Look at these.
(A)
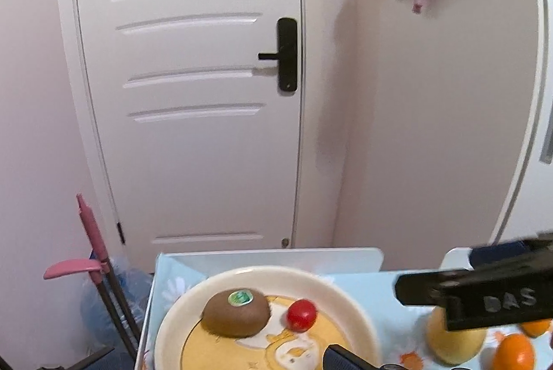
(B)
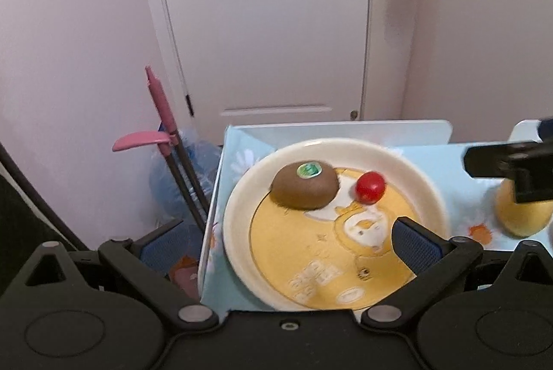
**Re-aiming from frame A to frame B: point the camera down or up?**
Down

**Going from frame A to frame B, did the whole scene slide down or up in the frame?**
Up

